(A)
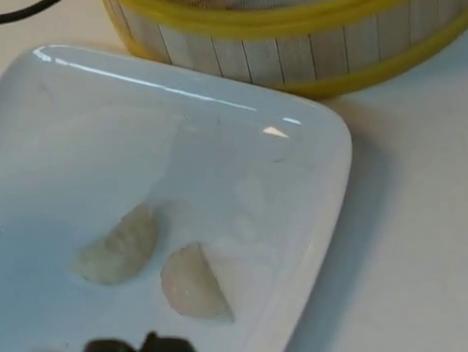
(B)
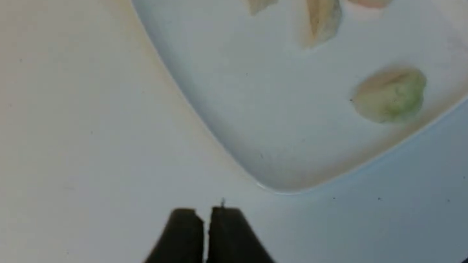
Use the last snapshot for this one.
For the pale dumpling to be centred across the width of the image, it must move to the left.
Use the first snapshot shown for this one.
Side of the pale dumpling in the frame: left.
